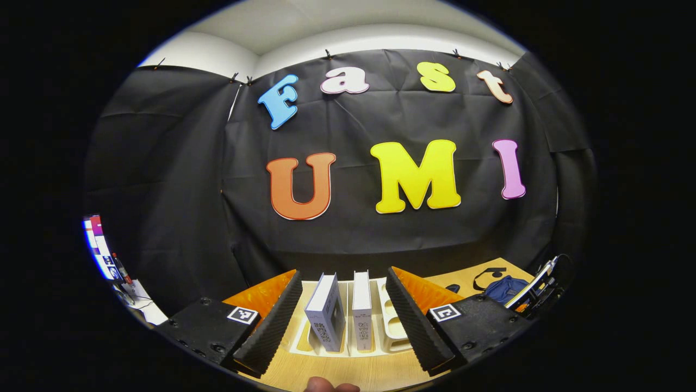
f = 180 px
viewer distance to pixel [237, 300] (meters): 0.08
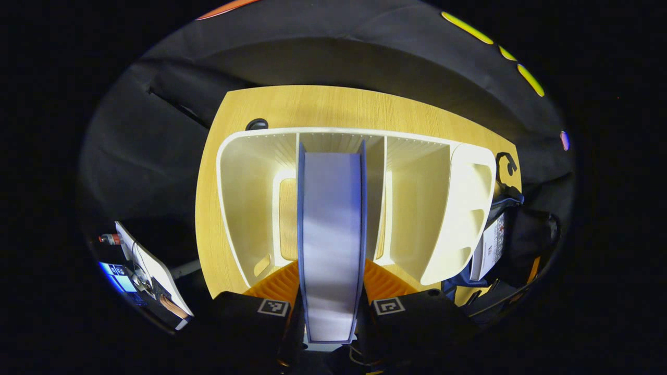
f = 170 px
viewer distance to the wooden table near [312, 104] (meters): 0.35
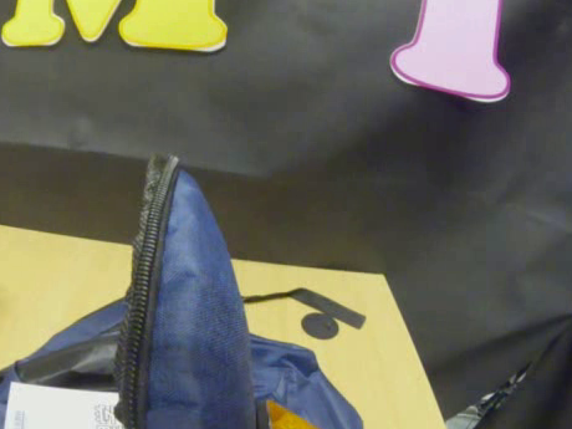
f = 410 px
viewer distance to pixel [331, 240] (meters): 0.70
